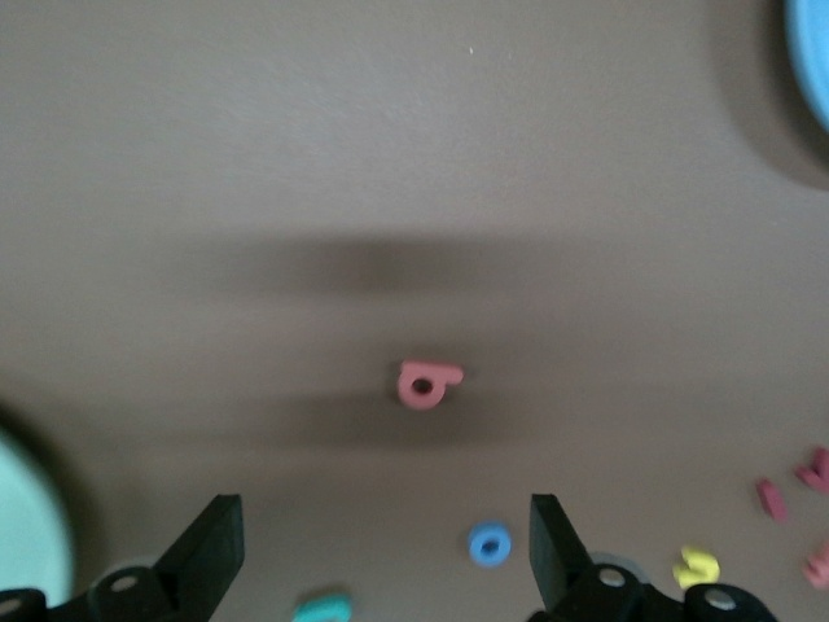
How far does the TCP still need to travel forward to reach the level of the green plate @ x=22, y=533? 92 mm
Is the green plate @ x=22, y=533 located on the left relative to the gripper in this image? Yep
